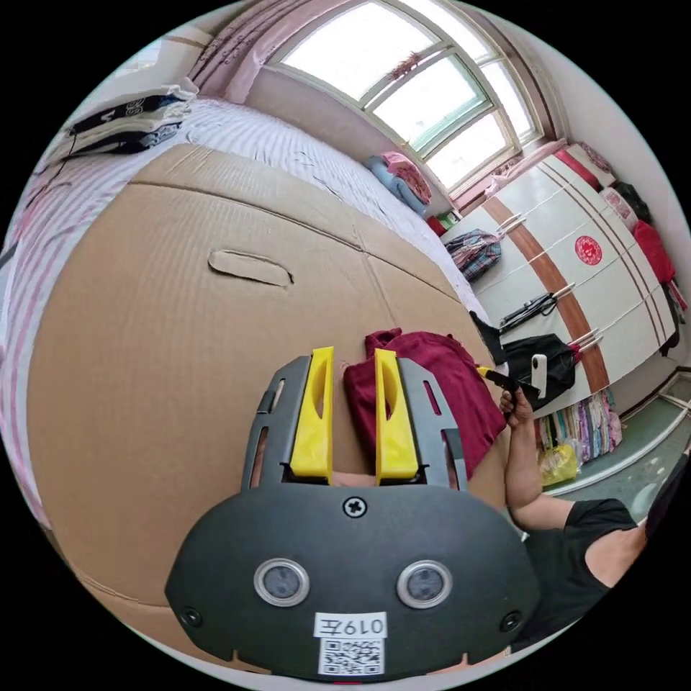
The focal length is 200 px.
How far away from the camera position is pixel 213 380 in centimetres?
19.1

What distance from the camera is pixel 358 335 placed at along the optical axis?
376mm

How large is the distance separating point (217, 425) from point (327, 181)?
1.13 meters

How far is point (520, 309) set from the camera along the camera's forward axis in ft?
6.88

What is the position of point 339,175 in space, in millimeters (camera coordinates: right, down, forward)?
(-60, -1128, 1026)

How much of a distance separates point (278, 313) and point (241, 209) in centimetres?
26.8

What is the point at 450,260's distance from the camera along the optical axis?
1.88 meters

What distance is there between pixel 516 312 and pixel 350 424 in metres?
3.00

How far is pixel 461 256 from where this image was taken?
2.52m

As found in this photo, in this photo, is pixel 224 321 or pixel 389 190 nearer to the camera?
pixel 224 321

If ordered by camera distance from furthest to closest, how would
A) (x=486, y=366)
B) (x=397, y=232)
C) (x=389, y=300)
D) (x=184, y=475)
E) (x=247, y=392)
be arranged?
(x=397, y=232)
(x=486, y=366)
(x=389, y=300)
(x=247, y=392)
(x=184, y=475)

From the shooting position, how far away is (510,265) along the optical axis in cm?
221.3

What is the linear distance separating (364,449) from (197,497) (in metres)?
0.22

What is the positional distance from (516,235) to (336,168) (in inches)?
110.07

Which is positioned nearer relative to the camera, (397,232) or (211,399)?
(211,399)

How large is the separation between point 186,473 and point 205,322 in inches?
6.70

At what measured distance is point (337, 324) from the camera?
1.160 ft

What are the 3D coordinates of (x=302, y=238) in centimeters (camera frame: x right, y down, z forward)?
(-10.3, -24.8, 40.8)

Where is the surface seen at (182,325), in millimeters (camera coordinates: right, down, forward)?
(-192, -28, 187)

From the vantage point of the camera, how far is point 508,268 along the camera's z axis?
2.24m

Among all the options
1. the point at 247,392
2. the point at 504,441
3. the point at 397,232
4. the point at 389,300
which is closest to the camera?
the point at 247,392

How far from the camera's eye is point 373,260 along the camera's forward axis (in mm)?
579

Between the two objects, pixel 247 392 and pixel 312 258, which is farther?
pixel 312 258
